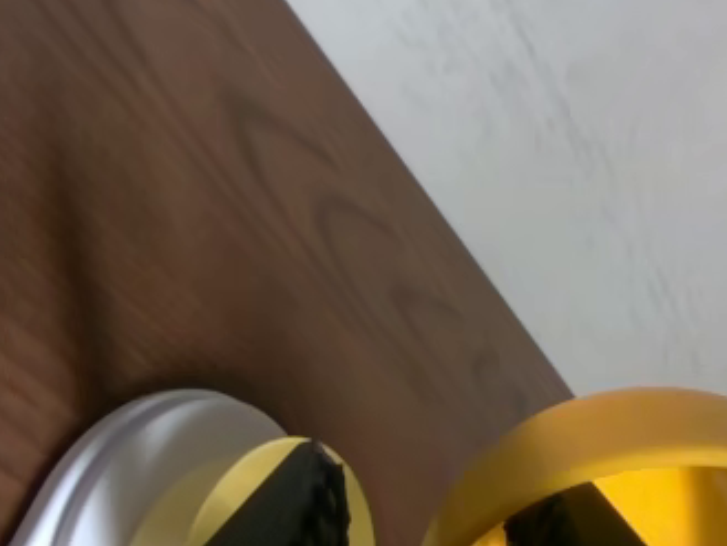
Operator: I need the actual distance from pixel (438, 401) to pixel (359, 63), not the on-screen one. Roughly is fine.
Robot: approx. 11 inches
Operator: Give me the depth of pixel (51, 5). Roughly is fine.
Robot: approx. 13 inches
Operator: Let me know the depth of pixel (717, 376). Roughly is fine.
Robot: approx. 29 inches
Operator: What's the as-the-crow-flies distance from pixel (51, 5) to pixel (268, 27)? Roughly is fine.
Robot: approx. 6 inches
